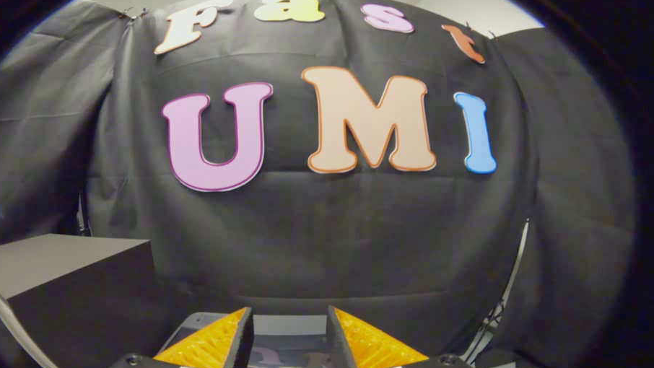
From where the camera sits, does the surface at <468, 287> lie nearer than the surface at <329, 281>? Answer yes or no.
no

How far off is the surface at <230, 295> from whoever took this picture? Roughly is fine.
54cm

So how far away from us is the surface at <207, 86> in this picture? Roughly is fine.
51cm

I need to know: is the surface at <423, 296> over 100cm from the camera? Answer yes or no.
no

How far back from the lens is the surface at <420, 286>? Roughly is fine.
59cm

